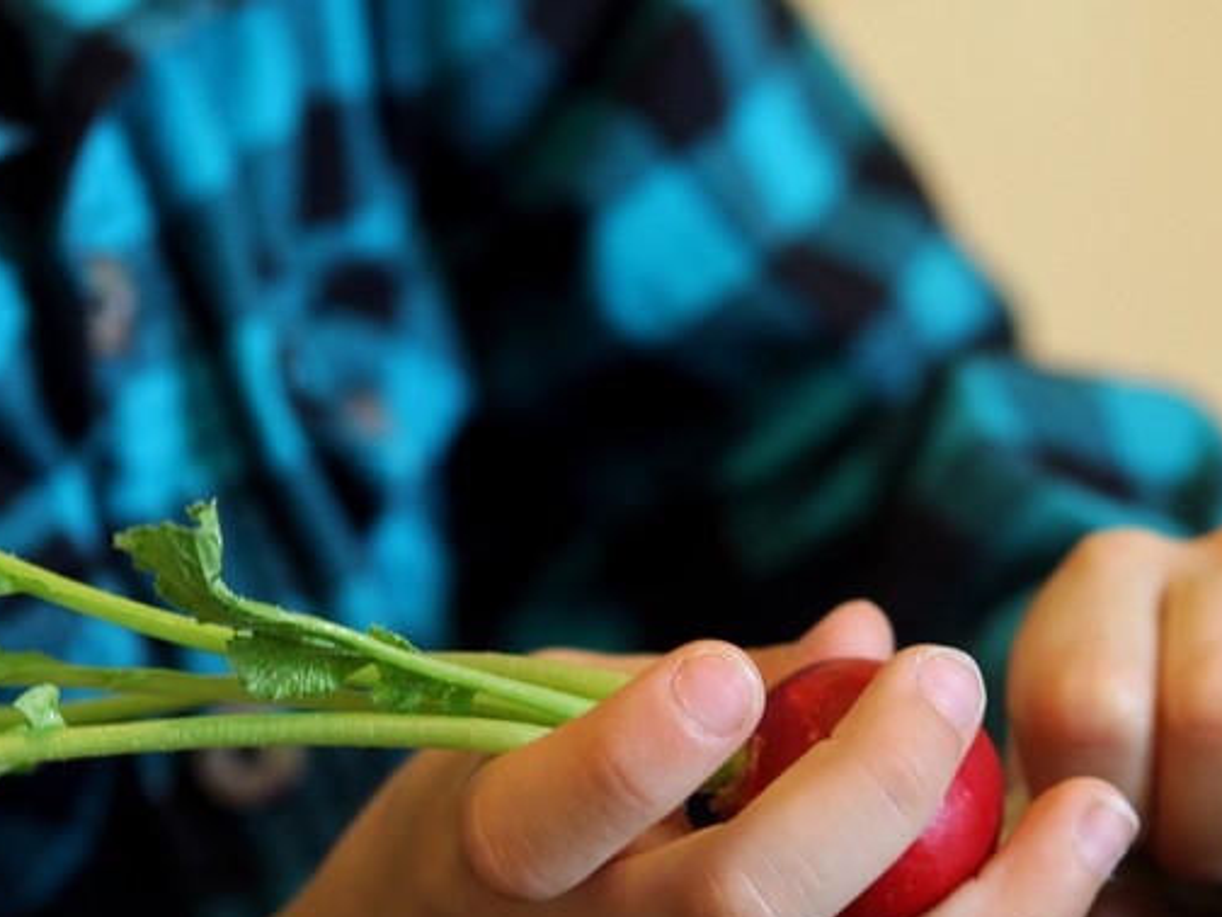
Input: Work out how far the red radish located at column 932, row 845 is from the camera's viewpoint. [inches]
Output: 14.2 in
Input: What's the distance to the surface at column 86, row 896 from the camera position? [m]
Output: 0.521 m
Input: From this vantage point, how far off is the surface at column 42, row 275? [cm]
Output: 50.9 cm
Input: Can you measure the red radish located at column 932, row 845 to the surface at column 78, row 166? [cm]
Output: 20.0 cm
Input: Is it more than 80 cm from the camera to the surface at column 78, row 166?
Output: Nope
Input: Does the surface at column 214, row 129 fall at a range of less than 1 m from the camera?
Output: Yep
